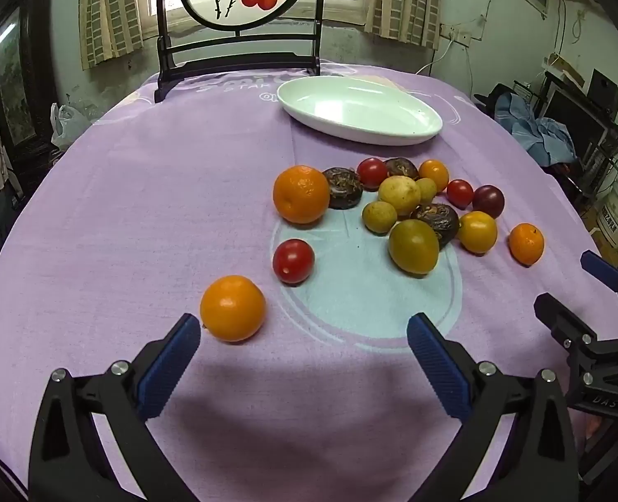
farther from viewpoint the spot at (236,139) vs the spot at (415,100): spot at (415,100)
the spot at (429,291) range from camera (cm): 17.6
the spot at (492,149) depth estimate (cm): 33.1
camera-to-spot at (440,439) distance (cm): 10.7
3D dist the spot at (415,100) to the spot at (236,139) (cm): 32.1
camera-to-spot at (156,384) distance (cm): 6.5
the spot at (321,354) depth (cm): 14.4
